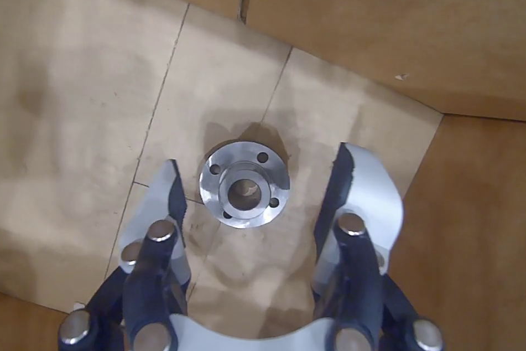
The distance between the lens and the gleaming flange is 16.6 cm.
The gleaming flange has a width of 5.4 cm.
